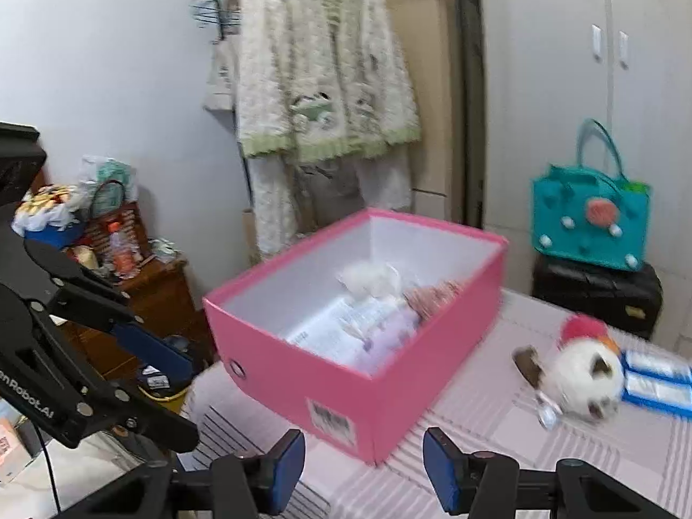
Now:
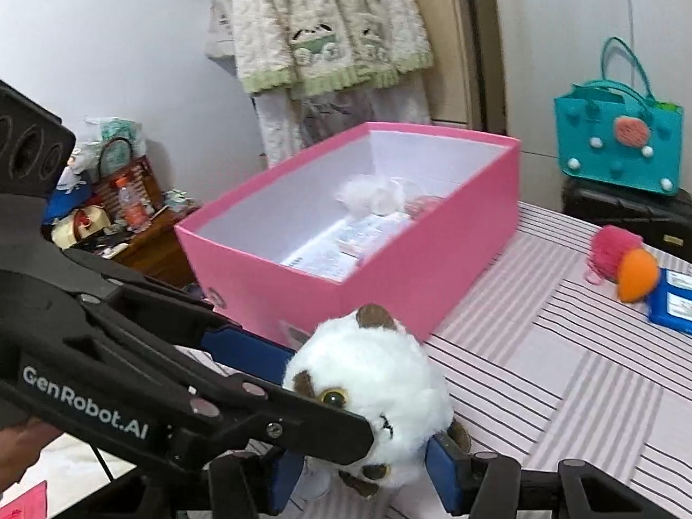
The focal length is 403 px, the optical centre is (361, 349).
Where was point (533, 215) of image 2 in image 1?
[511, 301]
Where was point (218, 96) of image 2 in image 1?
[210, 148]
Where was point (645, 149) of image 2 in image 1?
[613, 229]
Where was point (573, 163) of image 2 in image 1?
[545, 240]
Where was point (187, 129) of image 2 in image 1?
[178, 179]
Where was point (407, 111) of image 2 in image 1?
[389, 180]
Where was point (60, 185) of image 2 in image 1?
[54, 221]
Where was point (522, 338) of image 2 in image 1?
[504, 414]
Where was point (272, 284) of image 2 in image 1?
[305, 368]
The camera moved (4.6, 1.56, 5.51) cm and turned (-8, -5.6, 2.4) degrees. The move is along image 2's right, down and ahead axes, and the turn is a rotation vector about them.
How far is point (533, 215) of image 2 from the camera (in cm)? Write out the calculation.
Same point in image 1: (511, 301)
Lens distortion: too large to triangulate
Estimated depth ≈ 44.6 cm
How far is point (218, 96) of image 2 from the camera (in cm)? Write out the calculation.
Same point in image 1: (210, 148)
Lens distortion: too large to triangulate
Estimated depth ≈ 127.2 cm
